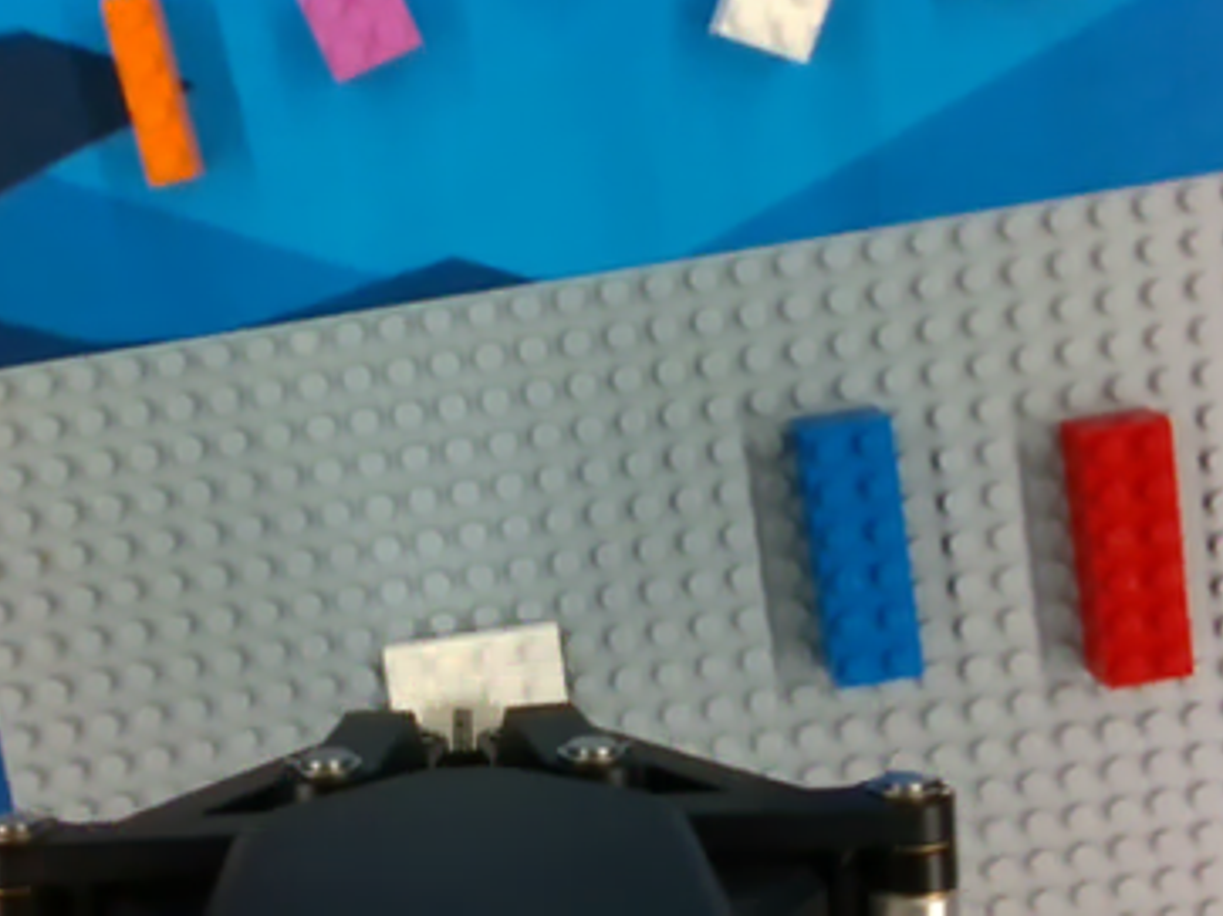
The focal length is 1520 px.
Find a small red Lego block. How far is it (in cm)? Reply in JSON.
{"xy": [1119, 447], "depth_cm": 26.8}
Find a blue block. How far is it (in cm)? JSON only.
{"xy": [842, 444], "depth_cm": 26.7}
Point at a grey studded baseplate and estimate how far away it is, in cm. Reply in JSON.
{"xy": [271, 498], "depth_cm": 27.9}
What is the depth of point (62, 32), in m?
0.266
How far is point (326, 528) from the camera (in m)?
0.281
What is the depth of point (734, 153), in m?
0.272
